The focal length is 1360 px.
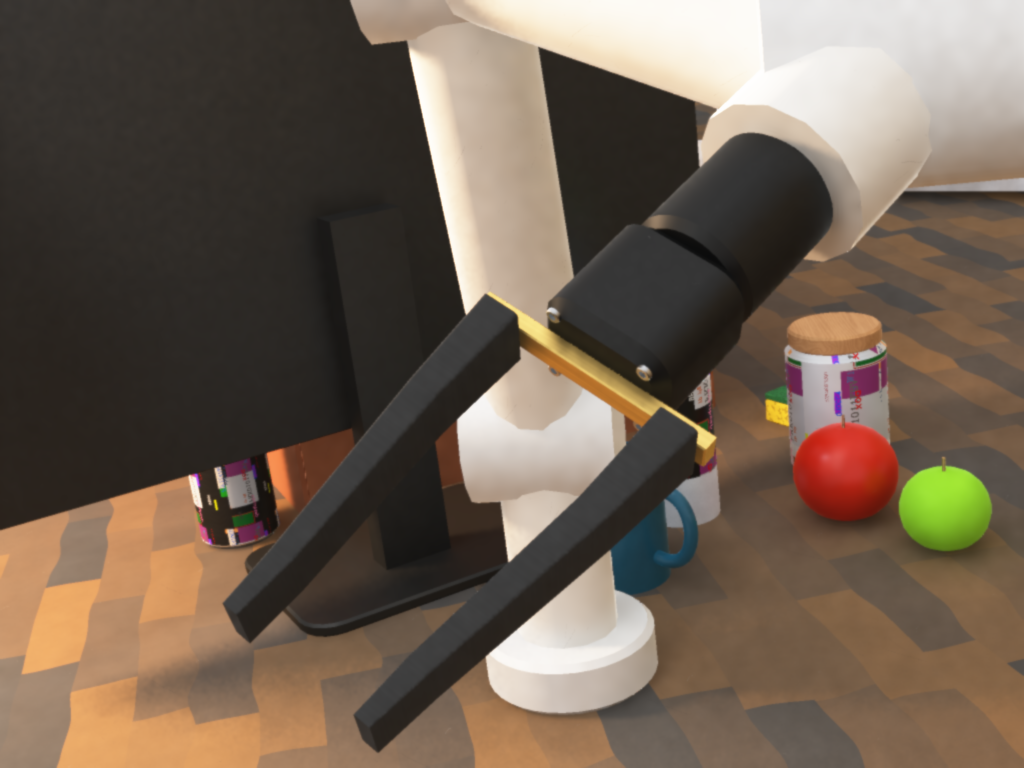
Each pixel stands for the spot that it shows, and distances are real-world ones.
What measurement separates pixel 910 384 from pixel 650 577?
18.20 inches

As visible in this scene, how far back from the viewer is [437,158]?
2.295ft

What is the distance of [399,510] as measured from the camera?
102.6 cm

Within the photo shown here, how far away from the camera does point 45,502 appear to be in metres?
0.92

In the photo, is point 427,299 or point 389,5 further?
point 427,299

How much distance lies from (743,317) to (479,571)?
0.61m

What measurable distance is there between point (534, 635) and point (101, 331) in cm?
35.4

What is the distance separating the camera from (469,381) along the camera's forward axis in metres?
0.41

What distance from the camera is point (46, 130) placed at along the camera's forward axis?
86.8 centimetres

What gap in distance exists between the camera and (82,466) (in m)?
0.93

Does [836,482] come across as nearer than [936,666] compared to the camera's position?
No

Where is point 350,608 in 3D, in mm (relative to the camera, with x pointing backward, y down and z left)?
(-979, 162, 116)

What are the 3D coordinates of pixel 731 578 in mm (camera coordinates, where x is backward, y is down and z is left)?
(-974, 139, -157)

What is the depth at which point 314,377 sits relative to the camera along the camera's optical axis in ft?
3.27

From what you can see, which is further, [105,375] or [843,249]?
[105,375]

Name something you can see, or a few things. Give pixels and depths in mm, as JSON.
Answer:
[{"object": "monitor", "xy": [258, 259], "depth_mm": 956}]

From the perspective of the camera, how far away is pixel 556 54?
1.03 m

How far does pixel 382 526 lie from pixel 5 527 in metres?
0.27
